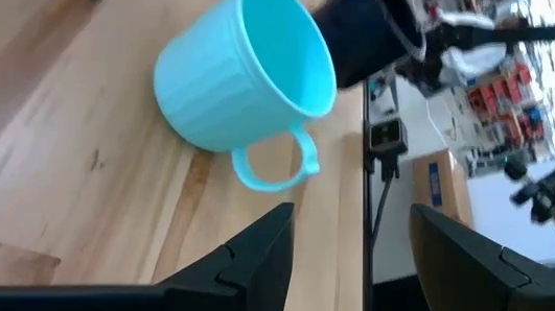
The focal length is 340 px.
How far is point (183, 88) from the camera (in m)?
0.195
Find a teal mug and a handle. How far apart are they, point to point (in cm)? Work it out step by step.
Teal mug: at (245, 79), depth ≈ 17.3 cm
Handle: at (309, 168), depth ≈ 20.2 cm
Offset in the image plane ≈ 5.6 cm
Depth offset = 20.2 - 17.3 = 2.9 cm
Distance = sqrt(offset in the image plane^2 + depth offset^2) = sqrt(5.6^2 + 2.9^2) = 6.3 cm
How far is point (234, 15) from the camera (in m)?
0.167
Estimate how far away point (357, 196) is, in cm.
41.7
